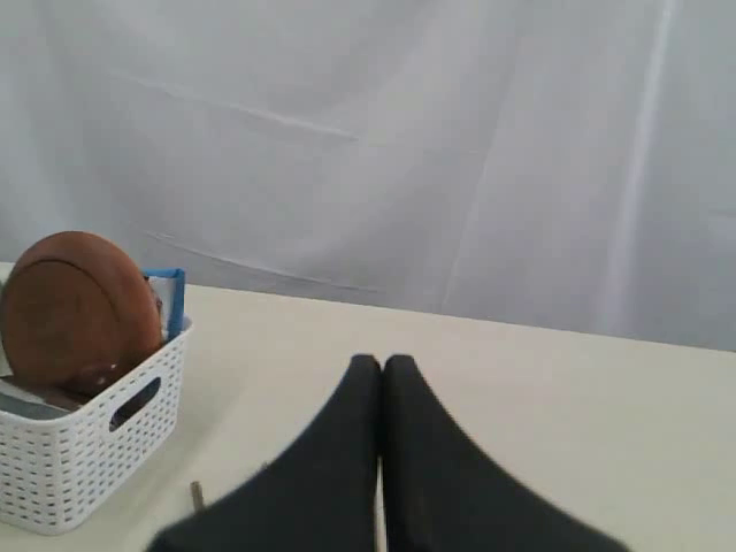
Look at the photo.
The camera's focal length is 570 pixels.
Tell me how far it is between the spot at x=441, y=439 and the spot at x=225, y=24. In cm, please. 98 centimeters
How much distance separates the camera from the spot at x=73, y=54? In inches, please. 38 inches
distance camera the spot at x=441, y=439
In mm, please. 82 millimeters
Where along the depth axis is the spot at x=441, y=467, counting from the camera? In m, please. 0.07 meters
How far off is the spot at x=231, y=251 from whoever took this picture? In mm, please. 1103 millimeters
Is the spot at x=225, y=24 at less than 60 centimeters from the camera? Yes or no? no
